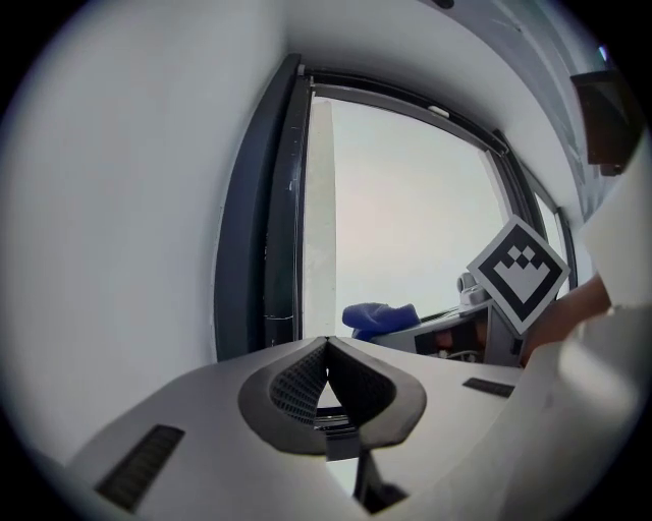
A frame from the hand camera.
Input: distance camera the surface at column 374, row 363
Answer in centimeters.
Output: Approx. 6.7 cm
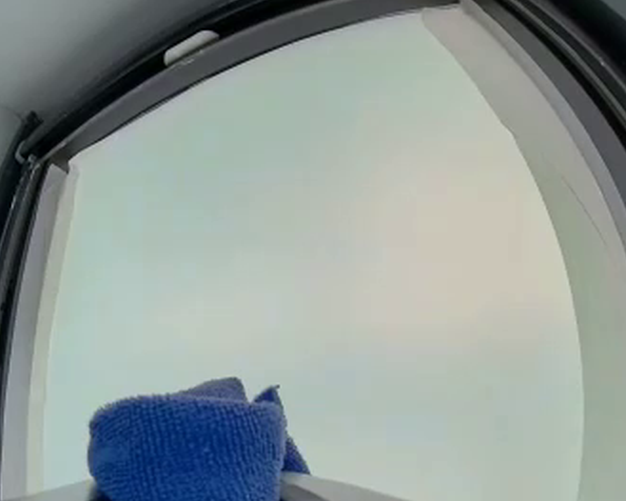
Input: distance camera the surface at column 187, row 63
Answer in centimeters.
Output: Approx. 35.5 cm
